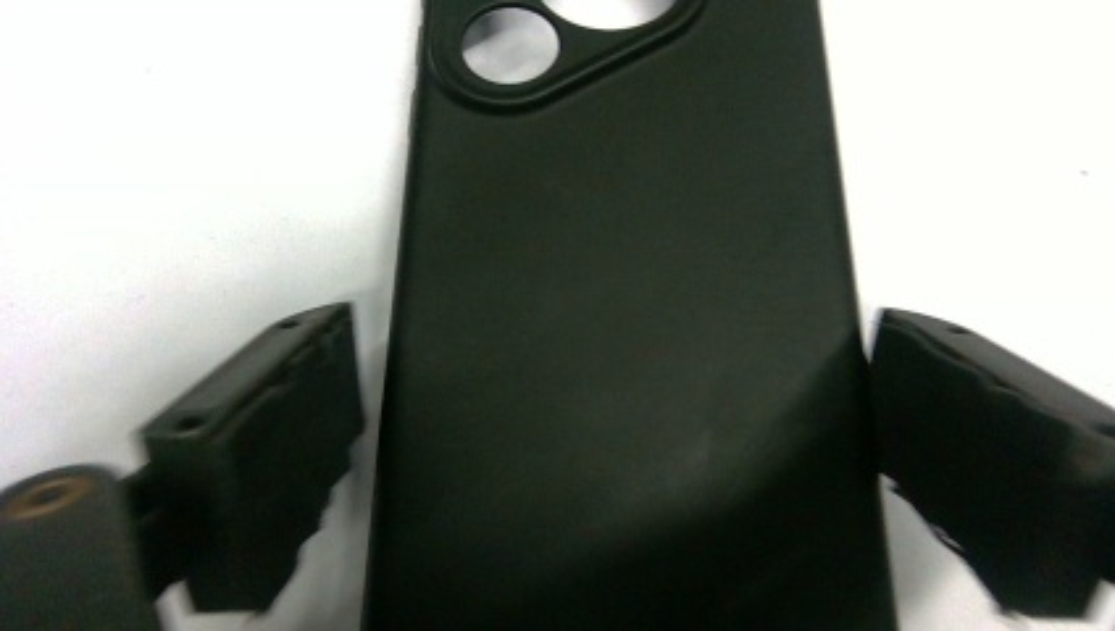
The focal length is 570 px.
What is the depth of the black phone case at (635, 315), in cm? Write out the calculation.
Actual size ~ 7.2 cm
Opposite edges: (395, 315), (855, 315)
Size in pixels = 855 - 395 = 460 px
Depth = focal length * actual size / size in pixels = 570 * 7.2 / 460 = 8.9 cm
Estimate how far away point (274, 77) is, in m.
0.113
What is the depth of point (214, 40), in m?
0.116
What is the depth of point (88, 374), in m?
0.097
